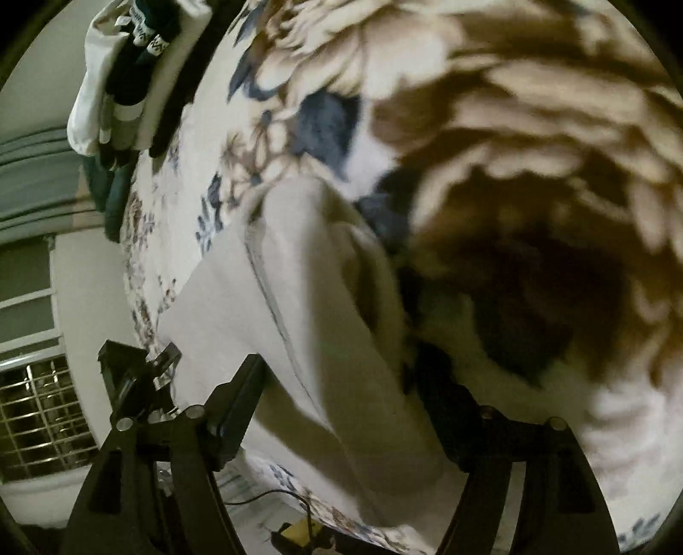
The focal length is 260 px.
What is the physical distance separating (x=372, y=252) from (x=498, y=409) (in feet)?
0.236

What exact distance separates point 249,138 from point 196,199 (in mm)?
103

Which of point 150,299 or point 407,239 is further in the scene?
point 150,299

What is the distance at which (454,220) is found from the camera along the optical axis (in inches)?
2.79

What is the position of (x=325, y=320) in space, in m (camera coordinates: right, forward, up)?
(-0.005, 0.084, -0.011)

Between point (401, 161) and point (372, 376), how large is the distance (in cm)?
7.3

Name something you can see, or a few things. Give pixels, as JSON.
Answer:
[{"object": "barred window", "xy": [39, 419]}]

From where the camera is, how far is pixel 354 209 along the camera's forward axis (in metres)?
0.095

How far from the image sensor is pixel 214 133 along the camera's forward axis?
0.167 metres

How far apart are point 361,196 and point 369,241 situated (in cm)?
1.8

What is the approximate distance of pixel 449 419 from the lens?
6.6 cm

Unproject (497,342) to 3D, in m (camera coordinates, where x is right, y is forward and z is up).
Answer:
(0.049, 0.069, -0.017)

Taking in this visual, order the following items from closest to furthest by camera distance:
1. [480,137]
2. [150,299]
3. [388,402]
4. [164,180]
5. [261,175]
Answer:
[480,137]
[388,402]
[261,175]
[164,180]
[150,299]

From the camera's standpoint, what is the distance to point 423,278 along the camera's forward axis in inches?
3.24

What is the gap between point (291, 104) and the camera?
0.349 ft

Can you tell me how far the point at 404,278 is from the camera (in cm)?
8.7

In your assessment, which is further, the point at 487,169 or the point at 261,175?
the point at 261,175

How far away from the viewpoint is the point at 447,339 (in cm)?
8.1
